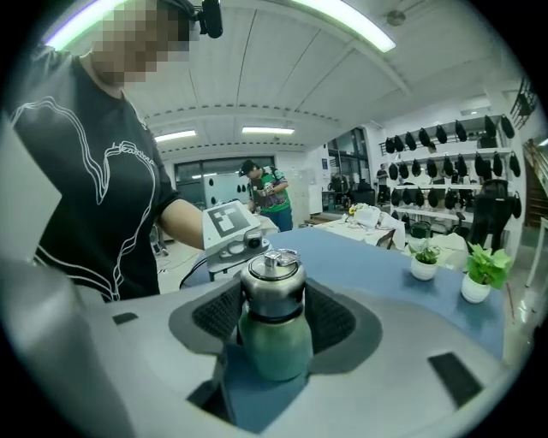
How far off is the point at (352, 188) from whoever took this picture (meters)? It's 5.194 m away.
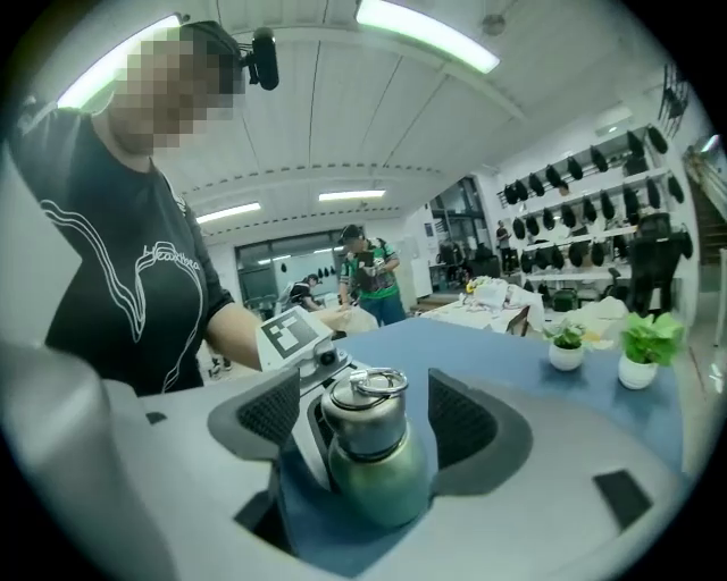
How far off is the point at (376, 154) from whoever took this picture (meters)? It's 2.270 m away.
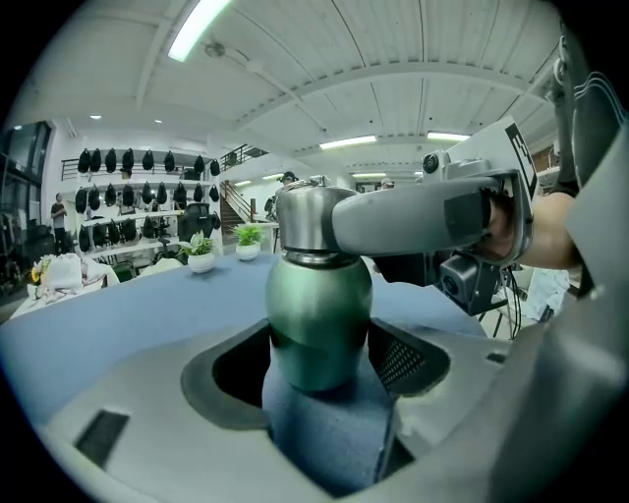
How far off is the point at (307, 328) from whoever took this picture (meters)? It's 0.065 m away.
